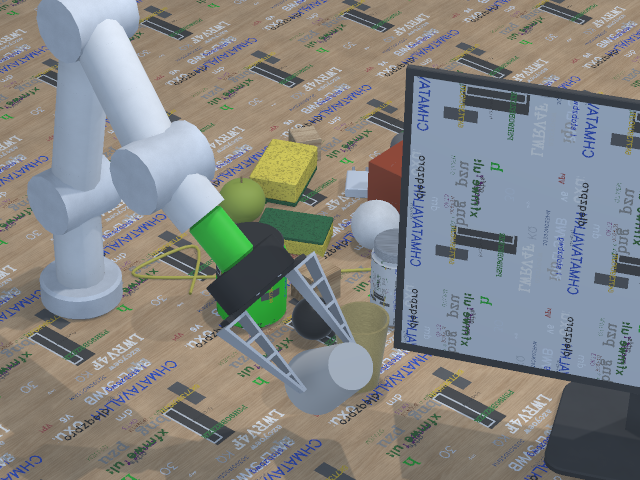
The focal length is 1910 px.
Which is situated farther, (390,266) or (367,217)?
(367,217)

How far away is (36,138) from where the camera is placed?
2.751 m

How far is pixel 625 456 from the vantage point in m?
2.186

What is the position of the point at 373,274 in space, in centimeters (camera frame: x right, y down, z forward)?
(6.6, 4.3, 236.6)

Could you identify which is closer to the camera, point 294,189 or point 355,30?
point 294,189

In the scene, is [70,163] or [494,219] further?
[70,163]

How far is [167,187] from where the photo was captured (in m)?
2.062

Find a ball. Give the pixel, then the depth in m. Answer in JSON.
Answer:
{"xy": [309, 321], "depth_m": 2.337}

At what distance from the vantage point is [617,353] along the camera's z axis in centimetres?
215.5

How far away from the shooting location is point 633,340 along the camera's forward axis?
2139 mm

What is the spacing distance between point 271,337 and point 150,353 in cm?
15.2

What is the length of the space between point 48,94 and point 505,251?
981mm

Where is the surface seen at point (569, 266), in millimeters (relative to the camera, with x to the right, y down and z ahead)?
(276, 29, 2108)

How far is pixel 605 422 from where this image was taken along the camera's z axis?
2.235 meters

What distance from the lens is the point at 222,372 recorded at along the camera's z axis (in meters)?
2.317

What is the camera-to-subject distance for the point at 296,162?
263.6 cm

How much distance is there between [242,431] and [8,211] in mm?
561

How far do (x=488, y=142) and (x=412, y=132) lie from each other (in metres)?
0.084
